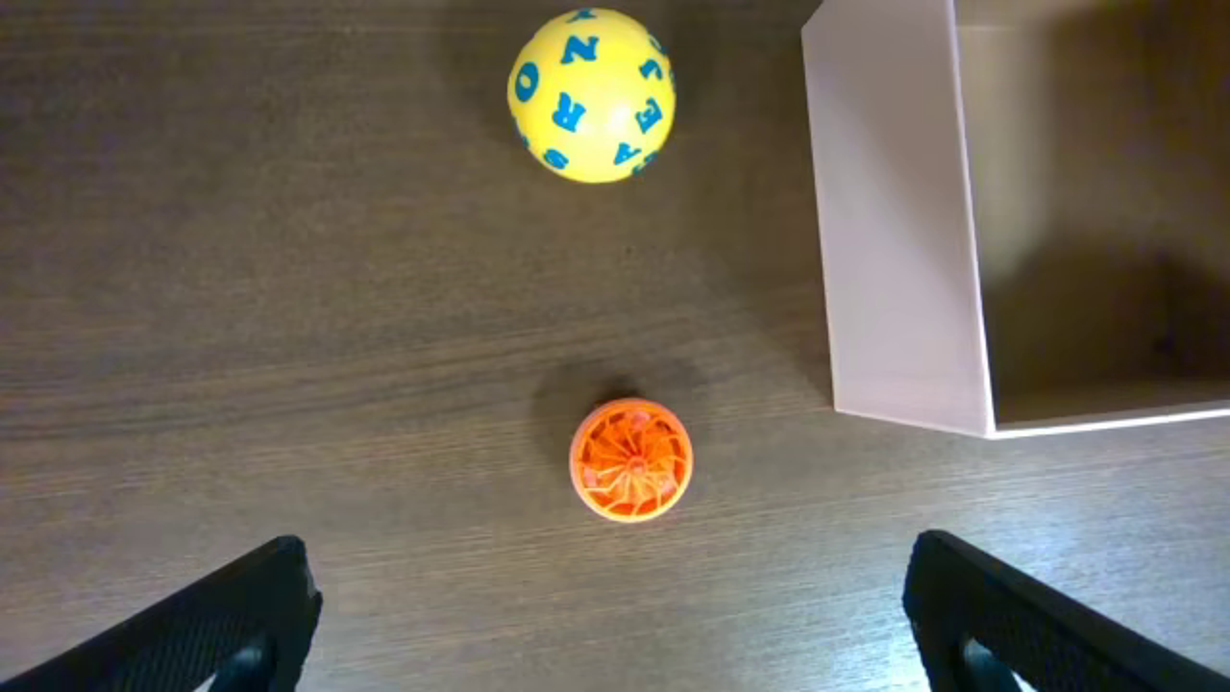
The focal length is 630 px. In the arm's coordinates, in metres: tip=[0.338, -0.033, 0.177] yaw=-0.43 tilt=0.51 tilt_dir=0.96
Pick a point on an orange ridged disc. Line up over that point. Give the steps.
Orange ridged disc: at (629, 462)
Spot straight below the gripper: (573, 447)
Error right in the picture ≈ 0.023 m
Error up in the picture ≈ -0.005 m
Picture right, in the arm's axes = (cos(yaw), sin(yaw)) = (cos(-0.43), sin(-0.43)) = (0.909, -0.417)
Picture up, in the arm's axes = (-sin(yaw), cos(yaw)) = (0.417, 0.909)
Move = error right * picture right + error up * picture up = 0.023 * (0.909, -0.417) + (-0.005) * (0.417, 0.909) = (0.019, -0.014) m
Target = tip + move = (0.338, -0.033) + (0.019, -0.014) = (0.357, -0.047) m
Length of the move = sqrt(0.019^2 + (-0.014)^2) = 0.024 m
Lined up before moving (within 0.02 m)? 0.024 >= 0.02, so no
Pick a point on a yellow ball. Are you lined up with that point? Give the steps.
Yellow ball: at (590, 79)
Spot straight below the gripper: (573, 447)
Error right in the picture ≈ 0.002 m
Error up in the picture ≈ 0.136 m
Picture right, in the arm's axes = (cos(yaw), sin(yaw)) = (cos(-0.43), sin(-0.43)) = (0.909, -0.417)
Picture up, in the arm's axes = (-sin(yaw), cos(yaw)) = (0.417, 0.909)
Move = error right * picture right + error up * picture up = 0.002 * (0.909, -0.417) + 0.136 * (0.417, 0.909) = (0.059, 0.123) m
Target = tip + move = (0.338, -0.033) + (0.059, 0.123) = (0.397, 0.090) m
Length of the move = sqrt(0.059^2 + 0.123^2) = 0.136 m
Lined up (within 0.02 m)? 0.136 >= 0.02, so no
